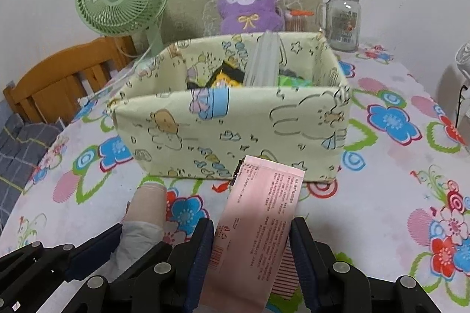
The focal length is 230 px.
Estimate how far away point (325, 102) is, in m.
0.138
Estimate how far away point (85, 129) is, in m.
0.334
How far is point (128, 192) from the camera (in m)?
0.224
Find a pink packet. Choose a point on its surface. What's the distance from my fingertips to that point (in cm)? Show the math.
Where the fingertips would meet: pixel (253, 229), depth: about 12.9 cm
Pink packet: pixel (253, 226), depth: about 11.7 cm
Ahead = object depth - fingertip depth = 11.7 - 12.9 = -1.2 cm
Right of the fingertips: about 0.0 cm
Down from the fingertips: about -0.5 cm
Straight-line distance = sqrt(ahead^2 + right^2 + down^2) = sqrt((-1.2)^2 + 0.0^2 + (-0.5)^2) = 1.3 cm
